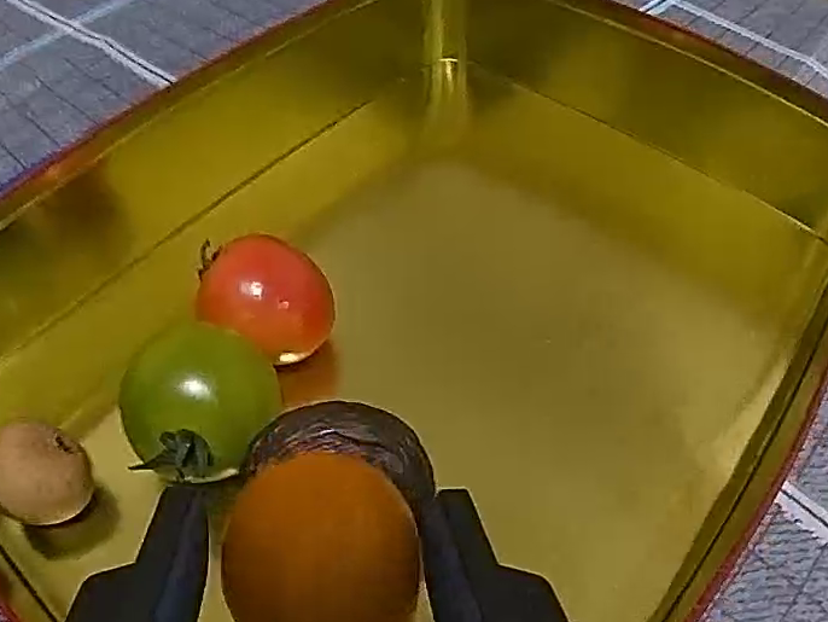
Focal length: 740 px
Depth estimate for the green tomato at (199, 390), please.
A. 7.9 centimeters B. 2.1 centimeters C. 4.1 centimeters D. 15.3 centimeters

D

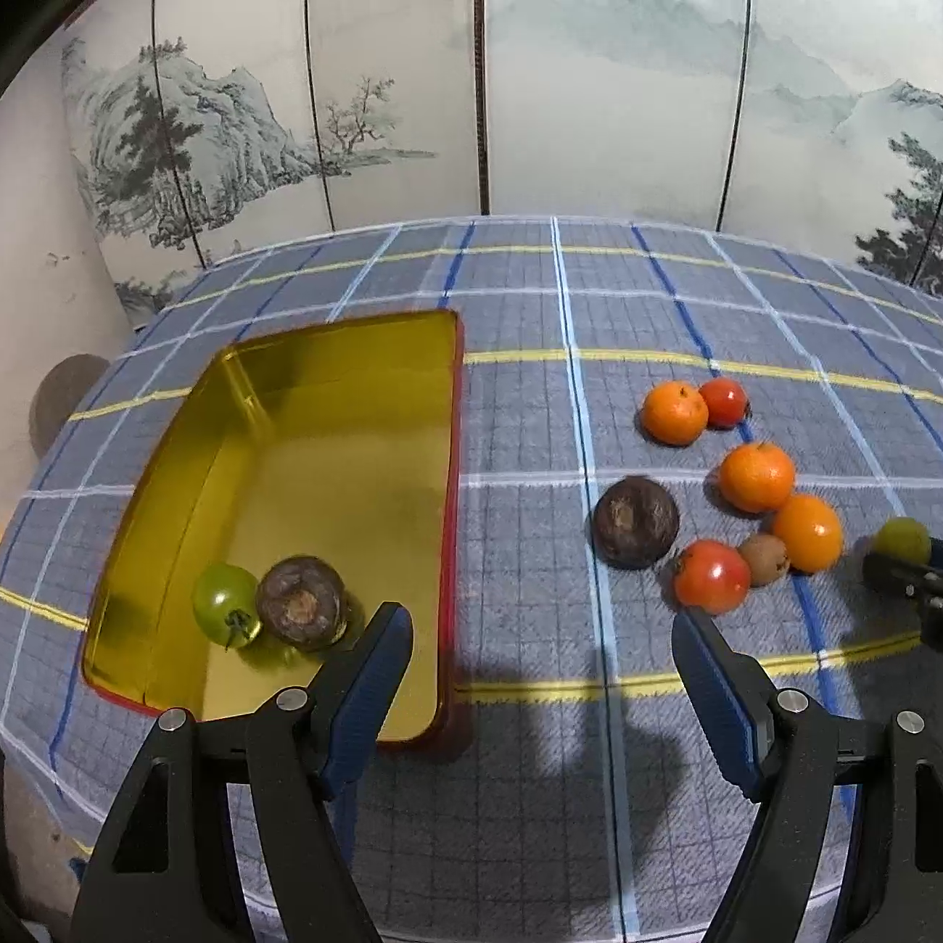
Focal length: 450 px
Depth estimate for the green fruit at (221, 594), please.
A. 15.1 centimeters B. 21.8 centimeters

A

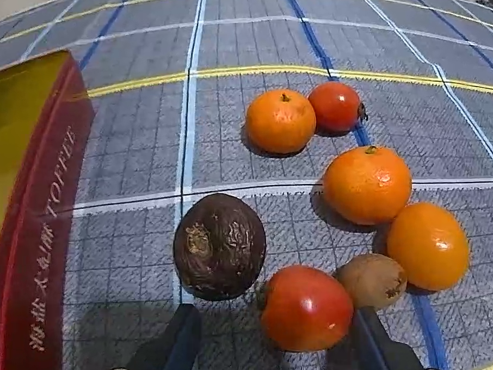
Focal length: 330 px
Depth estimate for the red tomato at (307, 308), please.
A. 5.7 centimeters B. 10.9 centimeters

B

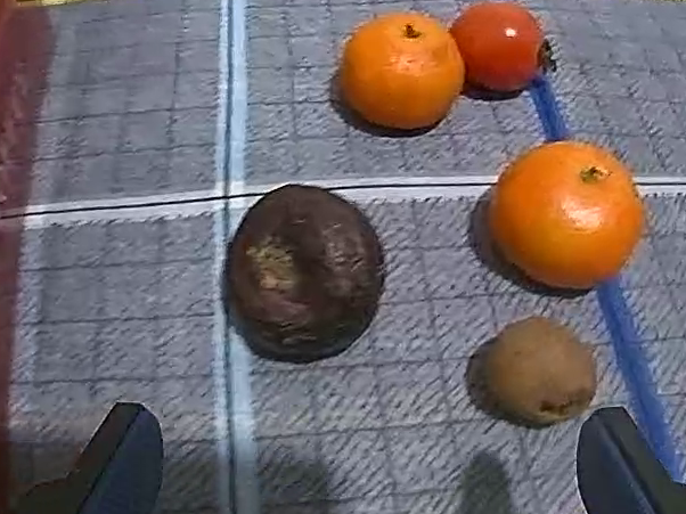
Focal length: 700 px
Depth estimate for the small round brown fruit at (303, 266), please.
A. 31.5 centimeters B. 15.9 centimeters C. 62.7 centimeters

B

